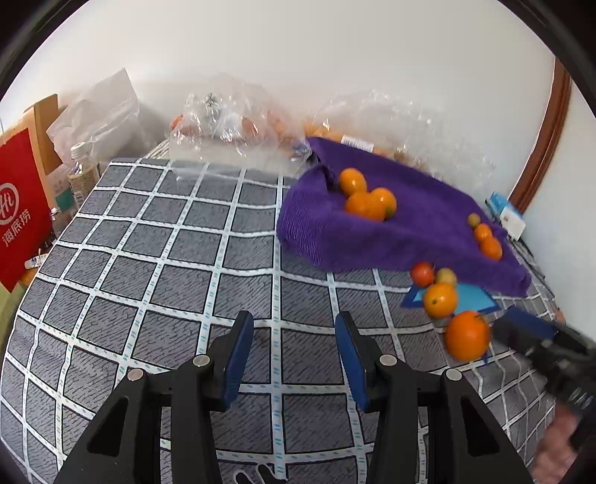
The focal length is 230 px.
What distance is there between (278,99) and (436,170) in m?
0.347

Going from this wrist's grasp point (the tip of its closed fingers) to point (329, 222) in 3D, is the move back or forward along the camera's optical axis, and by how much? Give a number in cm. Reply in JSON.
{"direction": "forward", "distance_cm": 2.3}

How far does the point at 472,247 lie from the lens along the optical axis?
0.260 metres

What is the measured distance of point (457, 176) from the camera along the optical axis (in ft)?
1.334

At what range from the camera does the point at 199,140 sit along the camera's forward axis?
0.771 feet

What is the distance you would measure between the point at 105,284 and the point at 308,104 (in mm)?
464

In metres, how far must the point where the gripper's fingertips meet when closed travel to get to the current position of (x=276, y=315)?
0.013

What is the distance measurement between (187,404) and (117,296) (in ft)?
0.348

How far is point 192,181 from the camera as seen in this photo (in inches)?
8.22

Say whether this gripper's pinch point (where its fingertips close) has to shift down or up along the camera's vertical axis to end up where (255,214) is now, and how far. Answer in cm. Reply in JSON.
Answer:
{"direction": "up", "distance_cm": 7.4}

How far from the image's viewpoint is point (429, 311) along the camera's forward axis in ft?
0.520

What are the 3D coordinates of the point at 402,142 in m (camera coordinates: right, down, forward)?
(0.221, -0.239, 0.389)

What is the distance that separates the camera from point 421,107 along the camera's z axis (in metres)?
0.319

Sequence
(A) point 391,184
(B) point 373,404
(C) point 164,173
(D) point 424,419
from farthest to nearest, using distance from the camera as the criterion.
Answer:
(A) point 391,184 > (C) point 164,173 > (D) point 424,419 > (B) point 373,404

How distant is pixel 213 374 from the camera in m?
0.069

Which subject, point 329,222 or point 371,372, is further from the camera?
point 329,222

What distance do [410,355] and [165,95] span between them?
607 mm

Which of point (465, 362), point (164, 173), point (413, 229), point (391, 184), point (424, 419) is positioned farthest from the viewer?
point (391, 184)

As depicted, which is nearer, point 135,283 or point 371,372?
point 371,372

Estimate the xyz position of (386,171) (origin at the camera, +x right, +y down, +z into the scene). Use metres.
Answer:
(0.146, -0.138, 0.322)

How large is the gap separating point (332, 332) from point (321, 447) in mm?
73

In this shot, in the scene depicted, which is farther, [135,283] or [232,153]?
[232,153]

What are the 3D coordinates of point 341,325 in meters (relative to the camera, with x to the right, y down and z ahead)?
(0.023, 0.032, 0.105)

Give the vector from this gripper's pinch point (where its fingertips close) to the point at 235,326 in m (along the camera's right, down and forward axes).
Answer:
(-0.026, -0.004, -0.033)

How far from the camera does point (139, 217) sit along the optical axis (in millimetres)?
166

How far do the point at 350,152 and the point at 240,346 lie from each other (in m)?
0.314

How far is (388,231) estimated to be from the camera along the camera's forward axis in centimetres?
16.8
